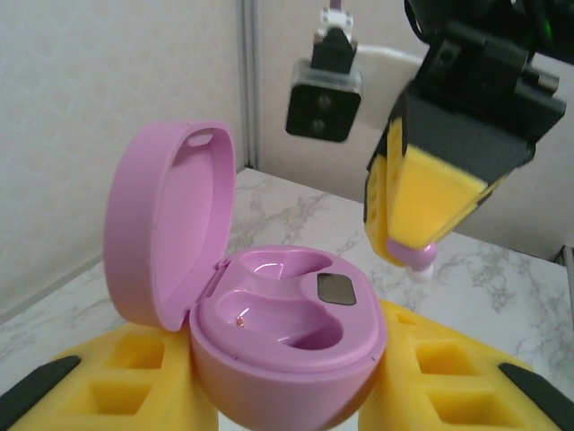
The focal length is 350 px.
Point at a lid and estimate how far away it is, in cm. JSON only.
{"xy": [172, 193], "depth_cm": 7.7}
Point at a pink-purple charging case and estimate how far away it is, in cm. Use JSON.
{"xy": [174, 274], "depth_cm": 7.7}
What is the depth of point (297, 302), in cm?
7.4
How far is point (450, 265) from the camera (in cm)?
61.6
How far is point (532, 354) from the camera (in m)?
0.470
